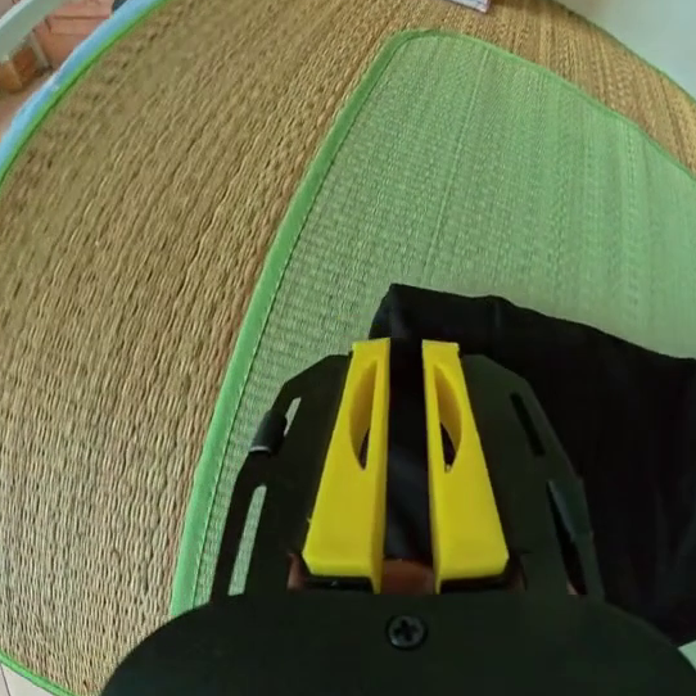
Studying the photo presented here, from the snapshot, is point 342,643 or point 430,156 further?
point 430,156

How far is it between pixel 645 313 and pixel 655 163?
0.271 m

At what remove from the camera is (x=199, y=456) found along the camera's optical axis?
0.778 ft

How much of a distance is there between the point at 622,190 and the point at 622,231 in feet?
0.221

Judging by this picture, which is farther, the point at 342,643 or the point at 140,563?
the point at 140,563

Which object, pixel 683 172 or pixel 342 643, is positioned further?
pixel 683 172

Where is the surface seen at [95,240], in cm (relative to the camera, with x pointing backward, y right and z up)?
(-25.9, -21.3, 8.8)

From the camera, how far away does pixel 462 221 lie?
0.299 metres

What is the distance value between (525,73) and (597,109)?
0.120 meters

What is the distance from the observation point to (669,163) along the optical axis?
14.61 inches

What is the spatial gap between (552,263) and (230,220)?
0.946ft

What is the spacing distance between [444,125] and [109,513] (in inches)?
17.59

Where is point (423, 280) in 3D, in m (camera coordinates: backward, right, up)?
(-0.285, 0.059, 0.055)

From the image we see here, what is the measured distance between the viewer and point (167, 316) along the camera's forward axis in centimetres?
25.5

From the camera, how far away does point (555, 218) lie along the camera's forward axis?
1.029ft

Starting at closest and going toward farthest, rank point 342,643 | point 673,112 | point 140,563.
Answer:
point 342,643, point 140,563, point 673,112

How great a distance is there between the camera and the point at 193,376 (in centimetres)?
24.8

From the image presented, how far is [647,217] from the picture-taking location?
0.336 meters

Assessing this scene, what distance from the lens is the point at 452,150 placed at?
314 millimetres

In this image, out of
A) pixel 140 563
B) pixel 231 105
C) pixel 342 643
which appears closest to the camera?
pixel 342 643

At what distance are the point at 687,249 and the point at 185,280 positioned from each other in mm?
584

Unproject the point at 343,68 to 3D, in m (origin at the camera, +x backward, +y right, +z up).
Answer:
(-0.323, -0.017, 0.296)

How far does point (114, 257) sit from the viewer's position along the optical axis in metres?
0.259
